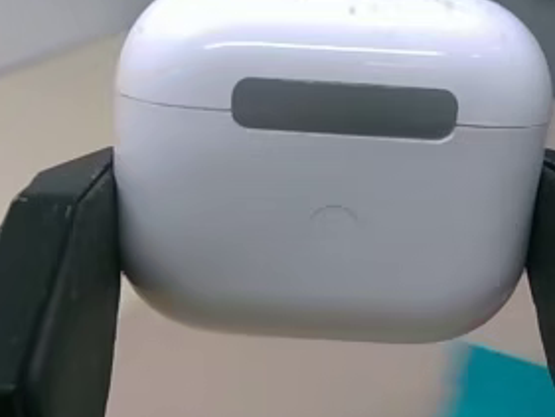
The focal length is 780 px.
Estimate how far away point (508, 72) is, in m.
0.082
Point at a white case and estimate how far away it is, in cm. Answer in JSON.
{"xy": [311, 192], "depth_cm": 8.6}
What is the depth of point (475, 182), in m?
0.086
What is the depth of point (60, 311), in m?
0.067
